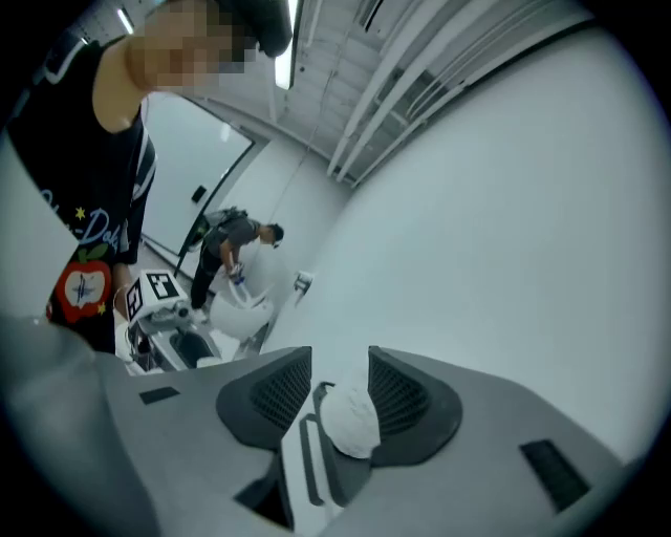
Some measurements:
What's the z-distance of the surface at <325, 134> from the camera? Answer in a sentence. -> Relative to the camera, the surface at <325, 134> sits at a depth of 1986 mm.
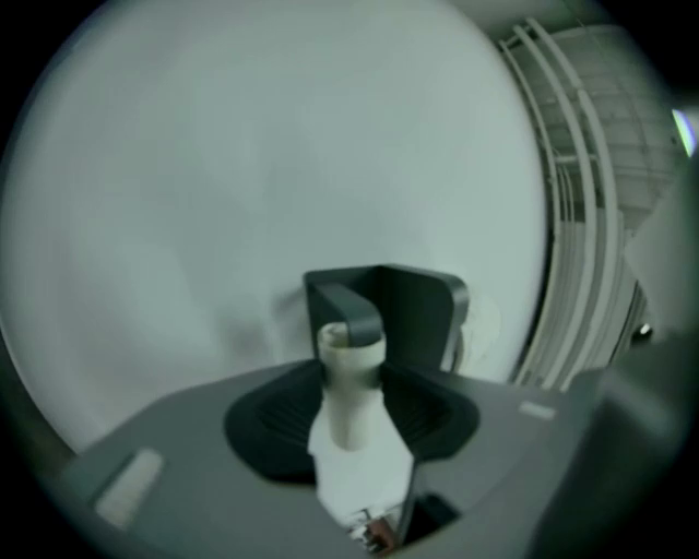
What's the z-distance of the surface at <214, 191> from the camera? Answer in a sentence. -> Relative to the camera, the surface at <214, 191> sits at a depth of 108 mm.
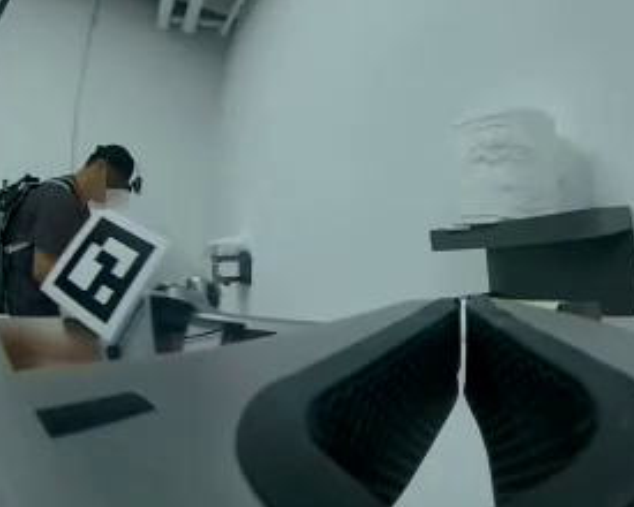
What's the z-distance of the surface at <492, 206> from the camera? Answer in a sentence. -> Relative to the camera, the surface at <492, 206> sits at a depth of 254 mm.
